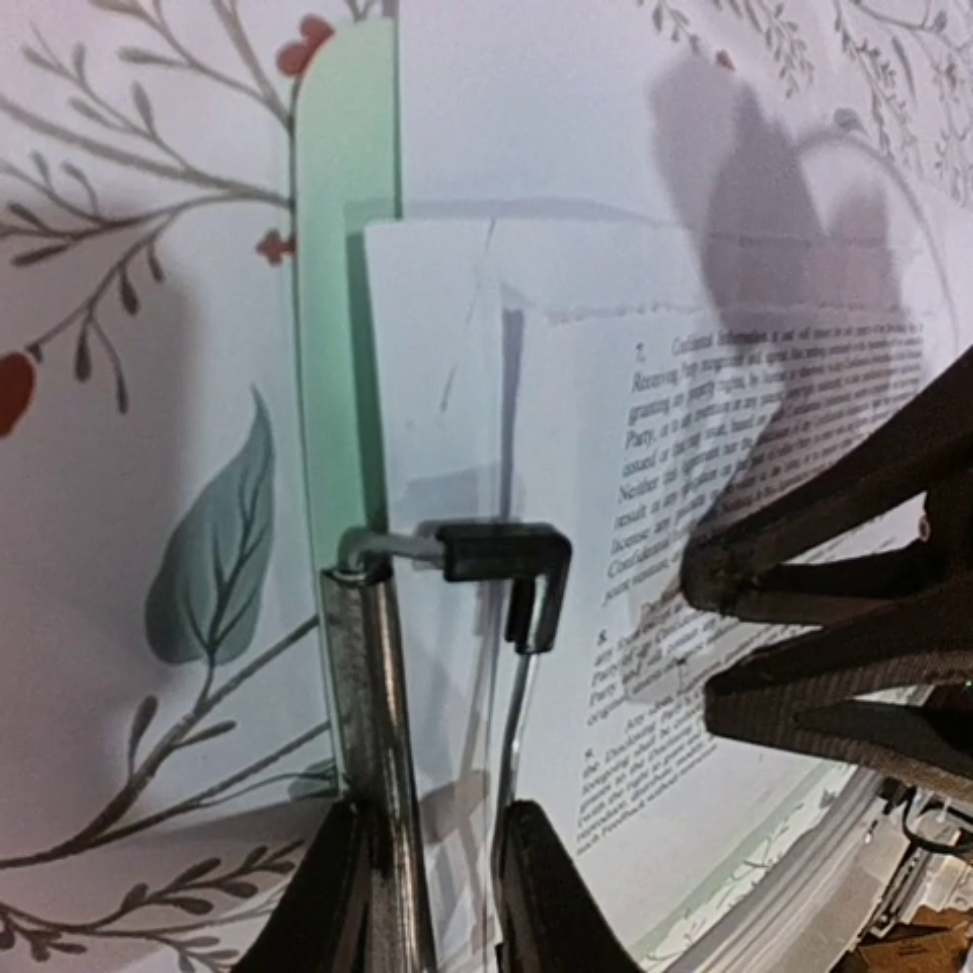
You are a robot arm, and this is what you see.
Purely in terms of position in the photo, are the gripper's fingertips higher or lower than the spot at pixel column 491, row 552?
Lower.
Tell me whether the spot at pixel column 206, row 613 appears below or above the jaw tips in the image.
Above.
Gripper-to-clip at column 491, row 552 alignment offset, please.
6 millimeters right, 47 millimeters up.
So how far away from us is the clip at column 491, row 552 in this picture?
76 millimeters.
